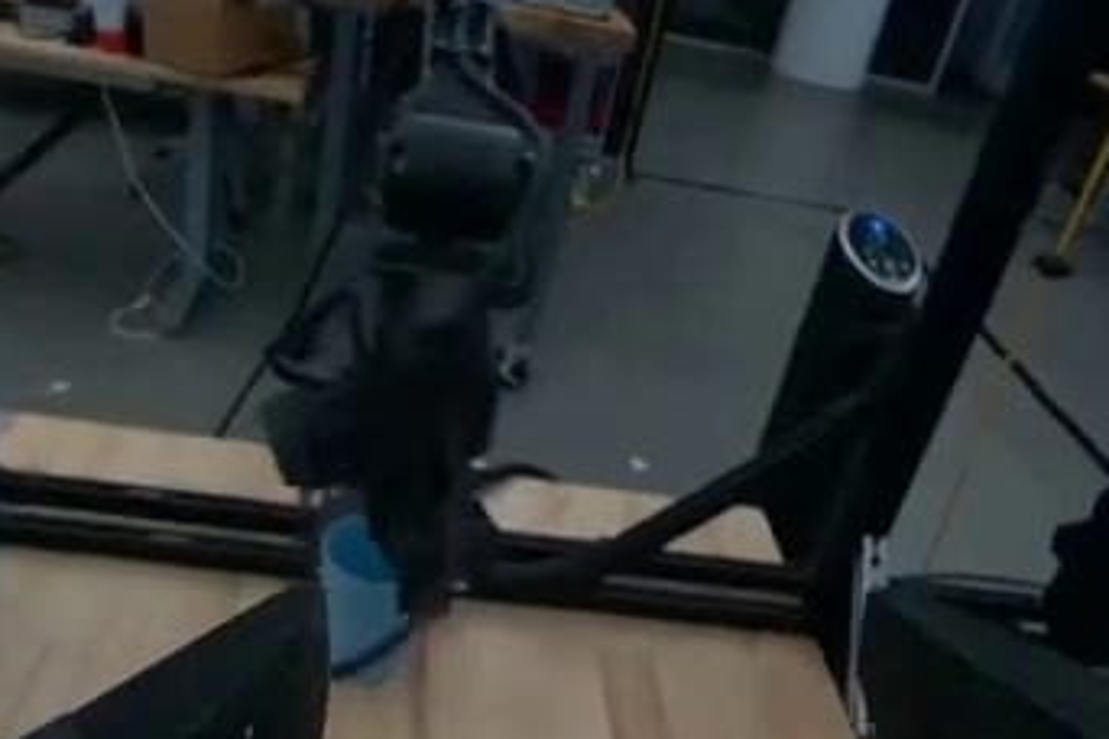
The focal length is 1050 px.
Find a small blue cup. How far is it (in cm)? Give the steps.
Position in the image: (364, 617)
Edges: (357, 515), (374, 683)
Size in the image = √((374 − 357)² + (683 − 515)²) = 169 px
Real size ≈ 12.2 cm
Depth = focal length × real size ÷ size in the image = 1050 × 12.2 ÷ 169 = 75.8 cm
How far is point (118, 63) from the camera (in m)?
2.472
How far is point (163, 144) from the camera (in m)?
3.892
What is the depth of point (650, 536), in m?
0.831
